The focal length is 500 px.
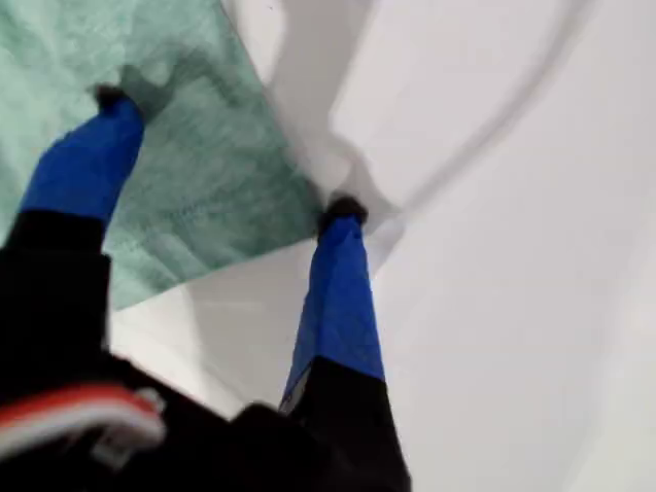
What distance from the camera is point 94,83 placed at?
0.466 ft

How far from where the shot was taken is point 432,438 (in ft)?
0.633

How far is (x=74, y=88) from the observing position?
14.4 cm

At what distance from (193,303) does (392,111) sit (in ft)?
0.324

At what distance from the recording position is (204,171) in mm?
150

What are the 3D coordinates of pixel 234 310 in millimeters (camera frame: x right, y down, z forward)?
(-33, 23, 177)

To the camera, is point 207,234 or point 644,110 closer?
point 644,110

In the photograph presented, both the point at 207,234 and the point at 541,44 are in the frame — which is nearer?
the point at 541,44

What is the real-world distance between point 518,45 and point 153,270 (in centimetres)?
13.1

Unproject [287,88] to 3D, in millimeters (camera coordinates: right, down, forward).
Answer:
(-10, -41, 131)

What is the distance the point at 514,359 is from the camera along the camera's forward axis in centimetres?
16.4

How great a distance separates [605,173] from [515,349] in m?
0.063

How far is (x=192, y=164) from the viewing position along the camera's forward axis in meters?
0.149

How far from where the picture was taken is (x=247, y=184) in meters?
0.149

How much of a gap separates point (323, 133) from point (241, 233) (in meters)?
0.044

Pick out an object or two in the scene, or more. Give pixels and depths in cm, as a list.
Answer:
- white table (513,309): 15.4 cm
- tshirt (195,92): 13.7 cm

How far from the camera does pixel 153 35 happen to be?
131 mm
